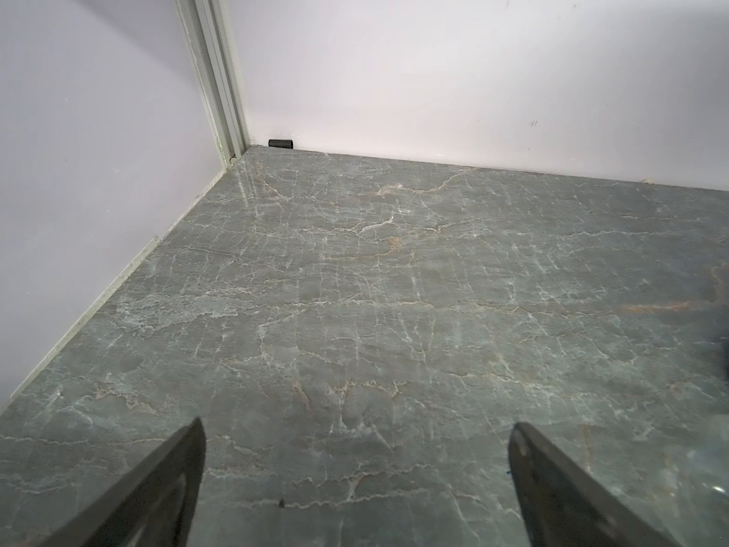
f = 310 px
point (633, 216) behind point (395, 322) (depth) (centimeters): 9.5
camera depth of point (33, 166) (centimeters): 21.4
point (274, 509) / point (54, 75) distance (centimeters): 32.6
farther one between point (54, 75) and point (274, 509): point (54, 75)
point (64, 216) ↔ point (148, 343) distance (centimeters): 13.1
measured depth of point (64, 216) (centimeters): 23.9
